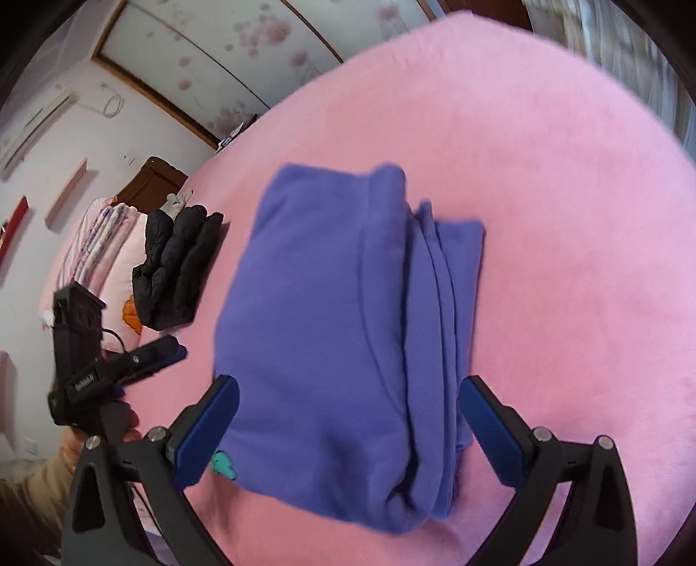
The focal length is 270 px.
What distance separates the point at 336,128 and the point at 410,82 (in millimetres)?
196

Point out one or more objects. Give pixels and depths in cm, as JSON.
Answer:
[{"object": "black padded garment", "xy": [179, 266], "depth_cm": 48.9}]

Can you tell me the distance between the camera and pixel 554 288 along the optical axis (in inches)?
6.12

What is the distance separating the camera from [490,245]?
20.1 centimetres

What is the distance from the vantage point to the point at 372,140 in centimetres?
37.8

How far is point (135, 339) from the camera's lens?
0.79 metres

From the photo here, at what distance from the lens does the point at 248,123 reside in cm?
157.9

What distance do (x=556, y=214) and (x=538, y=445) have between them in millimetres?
203

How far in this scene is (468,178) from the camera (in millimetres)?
240

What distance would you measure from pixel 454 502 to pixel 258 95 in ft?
7.82

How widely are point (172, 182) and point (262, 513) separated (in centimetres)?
205.0

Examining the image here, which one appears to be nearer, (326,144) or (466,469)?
(466,469)

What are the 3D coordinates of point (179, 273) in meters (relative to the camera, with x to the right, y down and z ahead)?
(-0.372, -0.055, 0.491)

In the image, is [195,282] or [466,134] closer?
[466,134]

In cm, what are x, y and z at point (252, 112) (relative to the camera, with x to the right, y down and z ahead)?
(-81.2, -154.0, 170.2)

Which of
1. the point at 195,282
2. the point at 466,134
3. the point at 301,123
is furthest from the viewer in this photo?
the point at 301,123

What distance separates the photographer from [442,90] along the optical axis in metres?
0.33

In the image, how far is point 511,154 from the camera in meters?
0.22
